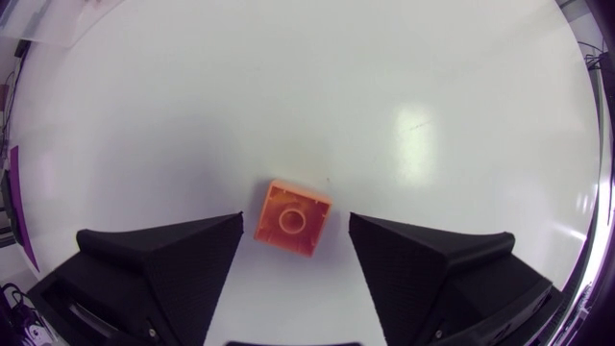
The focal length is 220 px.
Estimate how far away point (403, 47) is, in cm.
11.8
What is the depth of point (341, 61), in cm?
12.1
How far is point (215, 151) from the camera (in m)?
0.13
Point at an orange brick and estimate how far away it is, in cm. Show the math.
Pixel: (295, 207)
Endpoints: (263, 208), (322, 228)
Apparent size = √((322 − 263)² + (228 − 208)²) = 62 px
Actual size ≈ 3.2 cm
Depth = focal length × actual size / apparent size = 220 × 3.2 / 62 = 11.4 cm
